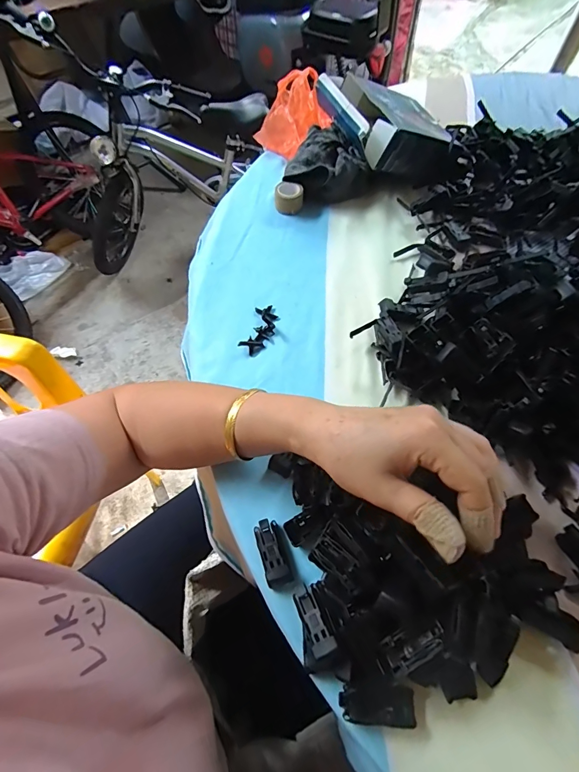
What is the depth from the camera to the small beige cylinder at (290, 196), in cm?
50.1
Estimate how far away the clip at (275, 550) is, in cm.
30.2
